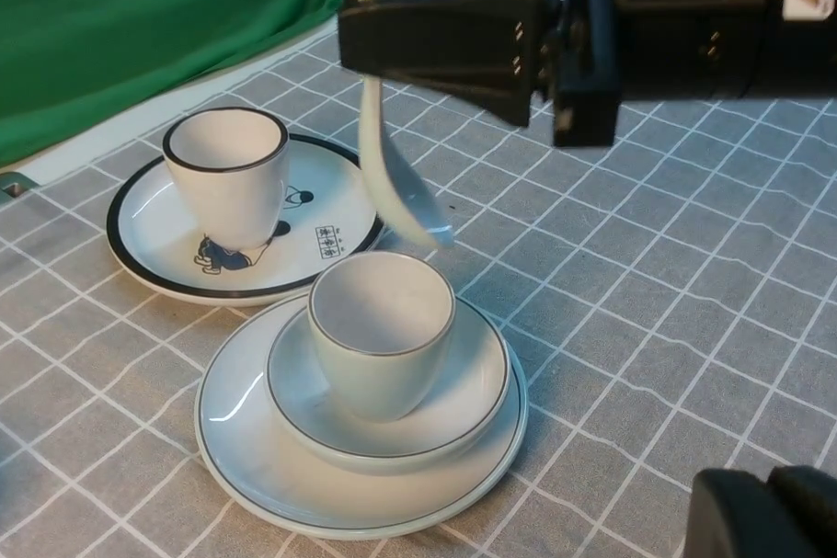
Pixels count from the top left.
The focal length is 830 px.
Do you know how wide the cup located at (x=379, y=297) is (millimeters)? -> 68mm
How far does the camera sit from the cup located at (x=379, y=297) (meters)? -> 0.435m
